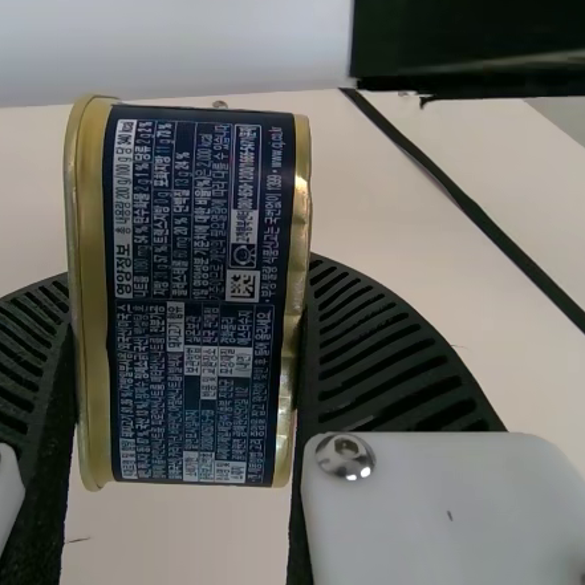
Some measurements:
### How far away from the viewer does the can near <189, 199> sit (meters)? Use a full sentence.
The can near <189, 199> lies at roughly 0.099 m from the camera.

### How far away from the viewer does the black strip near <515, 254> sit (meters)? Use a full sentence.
The black strip near <515, 254> lies at roughly 0.464 m from the camera.

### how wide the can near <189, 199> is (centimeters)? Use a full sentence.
To fit around the can near <189, 199>, the fingers should spread 4.7 cm.

